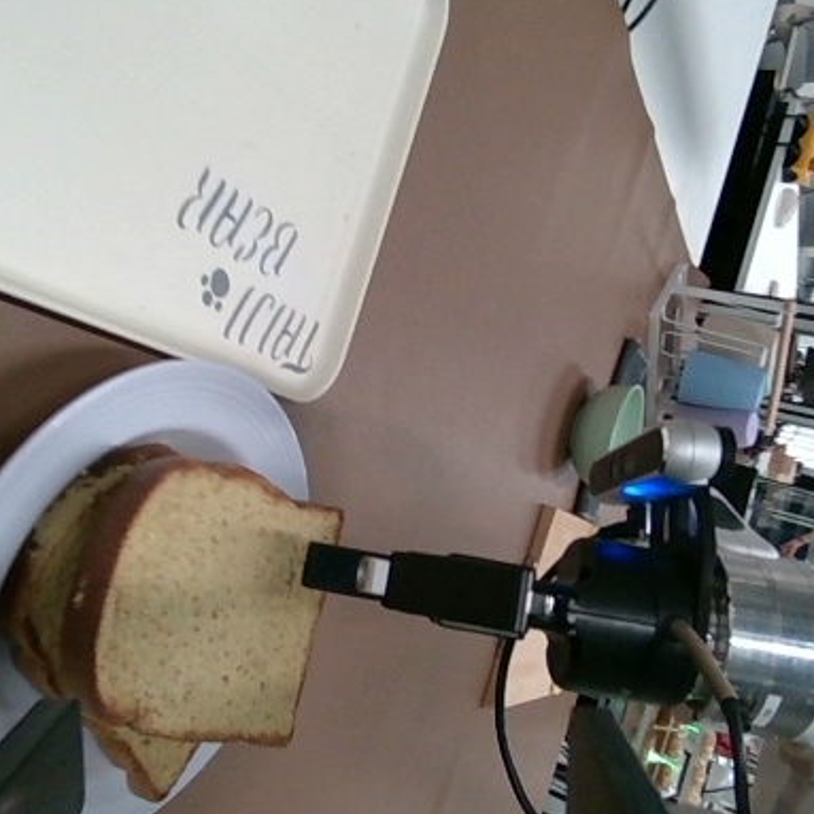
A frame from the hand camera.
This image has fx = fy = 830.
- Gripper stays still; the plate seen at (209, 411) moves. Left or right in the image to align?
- Right.
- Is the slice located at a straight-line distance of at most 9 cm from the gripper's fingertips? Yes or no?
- No.
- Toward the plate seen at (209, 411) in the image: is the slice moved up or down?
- Up.
